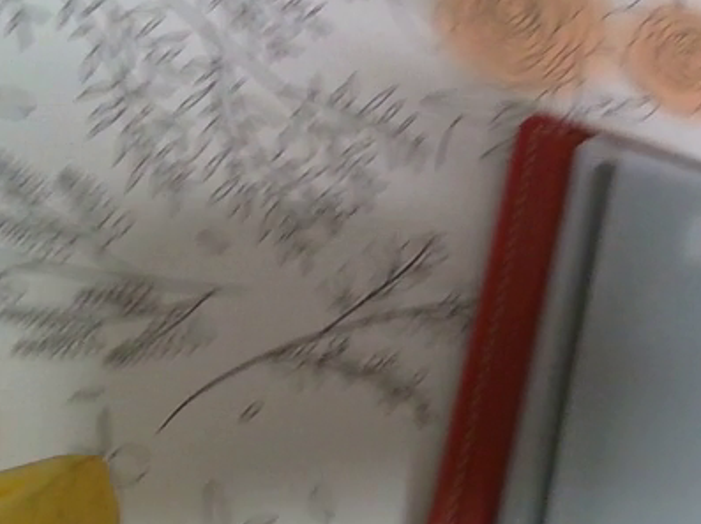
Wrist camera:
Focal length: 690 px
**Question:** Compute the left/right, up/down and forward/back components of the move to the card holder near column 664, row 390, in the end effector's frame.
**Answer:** 0.046 meters to the right; 0.022 meters down; 0.047 meters forward

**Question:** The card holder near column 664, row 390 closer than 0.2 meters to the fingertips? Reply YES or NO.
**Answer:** YES

